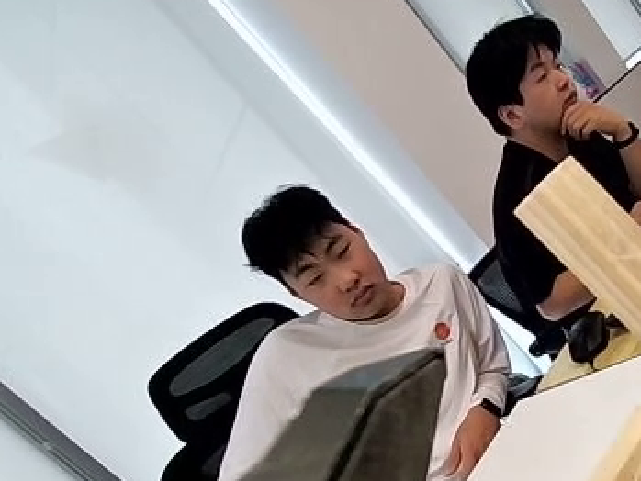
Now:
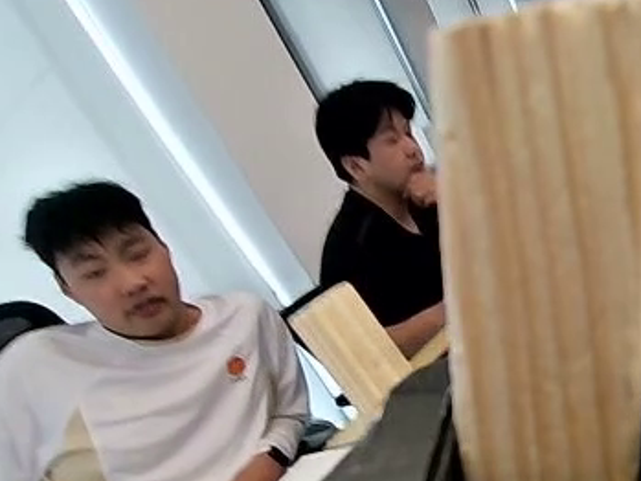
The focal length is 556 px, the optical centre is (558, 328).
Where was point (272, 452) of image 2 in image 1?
[485, 404]
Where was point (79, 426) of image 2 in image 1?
hidden
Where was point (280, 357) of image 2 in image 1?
[475, 316]
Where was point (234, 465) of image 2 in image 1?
[457, 419]
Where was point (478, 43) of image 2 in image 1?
moved
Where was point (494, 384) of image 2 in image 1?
moved
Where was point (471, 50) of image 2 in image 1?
moved
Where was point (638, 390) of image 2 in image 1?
moved
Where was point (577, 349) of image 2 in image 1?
moved
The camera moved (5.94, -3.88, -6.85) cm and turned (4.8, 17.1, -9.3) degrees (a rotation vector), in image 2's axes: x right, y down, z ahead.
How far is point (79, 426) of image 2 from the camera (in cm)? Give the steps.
Match in image 1: hidden, so can't triangulate
Estimated depth ≈ 88.4 cm
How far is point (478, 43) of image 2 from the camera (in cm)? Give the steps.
Match in image 1: it moved, so can't triangulate
Estimated depth ≈ 6.2 cm
